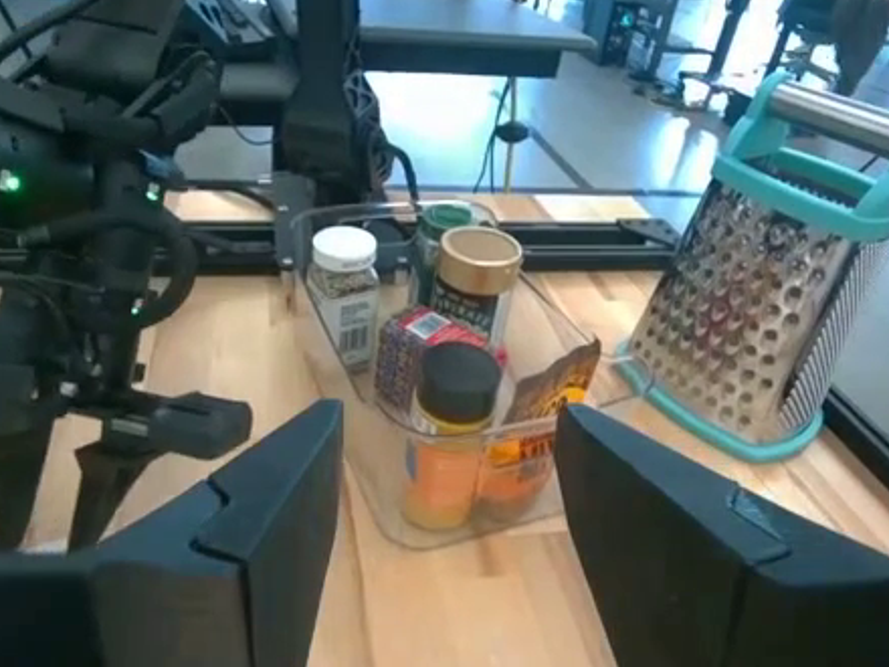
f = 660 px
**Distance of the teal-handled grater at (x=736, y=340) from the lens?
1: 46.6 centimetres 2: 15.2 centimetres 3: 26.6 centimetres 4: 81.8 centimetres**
1

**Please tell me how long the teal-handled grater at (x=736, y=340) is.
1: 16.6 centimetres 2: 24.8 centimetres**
2

